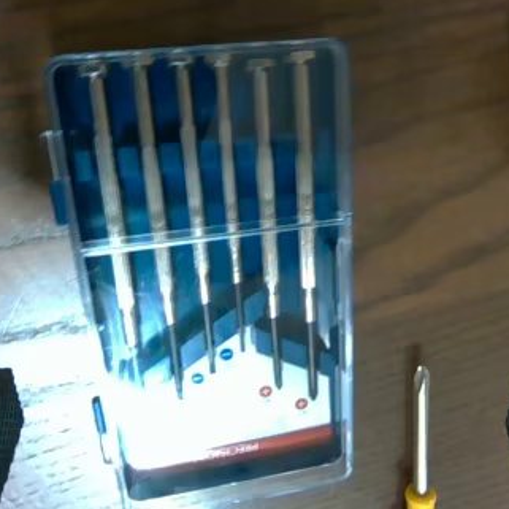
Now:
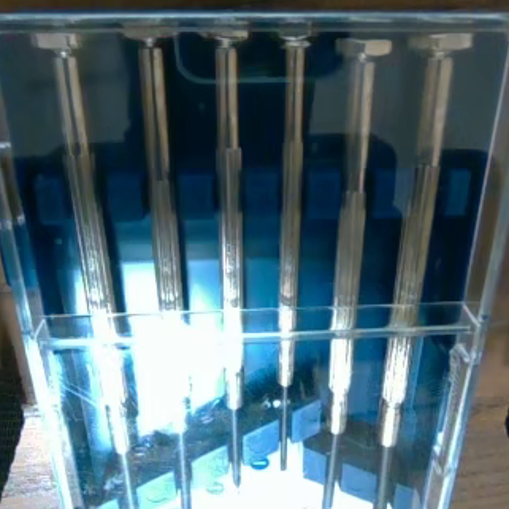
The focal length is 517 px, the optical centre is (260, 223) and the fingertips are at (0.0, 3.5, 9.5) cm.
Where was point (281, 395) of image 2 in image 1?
[236, 291]
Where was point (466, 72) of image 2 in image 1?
[315, 72]
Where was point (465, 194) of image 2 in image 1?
[327, 146]
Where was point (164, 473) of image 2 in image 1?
[162, 358]
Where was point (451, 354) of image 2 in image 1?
[337, 250]
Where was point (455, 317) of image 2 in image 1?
[335, 215]
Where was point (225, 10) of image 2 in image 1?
[178, 46]
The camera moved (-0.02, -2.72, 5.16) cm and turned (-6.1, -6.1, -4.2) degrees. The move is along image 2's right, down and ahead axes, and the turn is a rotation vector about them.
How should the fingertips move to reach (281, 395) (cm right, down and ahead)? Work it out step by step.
Match in image 1: (236, 291)
Lens distortion: small
Corrected for the turn = (236, 291) rotated by (6.1, 6.1, 4.2) degrees = (288, 236)
Parallax in y = 236 − 395 = -159 px
Pixels from centre = 236 − 223 = 13 px
Depth = (focal length × move down − pixels from centre × move ahead) ÷ parallax = (517 × (-2.72) − 13 × 5.16) ÷ (-159) = (-1406.24 − 67.08) ÷ (-159) = -1473.32 ÷ (-159) = 9.3 cm
Right of the camera = (x − centre x) × depth ÷ focal length = (281 − 260) × 9.3 ÷ 517 = 0.4 cm
Down from the camera = (y − centre y) × depth ÷ focal length = (395 − 223) × 9.3 ÷ 517 = 3.1 cm
Offset = (right, down, depth) − fingertips = (0.4, 3.1, 9.3) − (0.0, 3.5, 9.5) = (0.4, -0.4, -0.2) cm
If I closed now, would that point be between the fingertips? yes
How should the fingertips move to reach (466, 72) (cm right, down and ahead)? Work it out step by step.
Match in image 1: (315, 72)
Lens distortion: small
Corrected for the turn = (315, 72) rotated by (6.1, 6.1, 4.2) degrees = (388, 13)
Parallax in x = 388 − 466 = -78 px
Pixels from centre = 388 − 260 = 128 px
Depth = (focal length × move right − pixels from centre × move ahead) ÷ parallax = (517 × (-0.02) − 128 × 5.16) ÷ (-78) = (-10.34 − 660.48) ÷ (-78) = -670.82 ÷ (-78) = 8.6 cm
Right of the camera = (x − centre x) × depth ÷ focal length = (466 − 260) × 8.6 ÷ 517 = 3.4 cm
Down from the camera = (y − centre y) × depth ÷ focal length = (72 − 223) × 8.6 ÷ 517 = -2.5 cm
Offset = (right, down, depth) − fingertips = (3.4, -2.5, 8.6) − (0.0, 3.5, 9.5) = (3.4, -6.0, -0.9) cm
If I closed now, would that point be between the fingertips? no
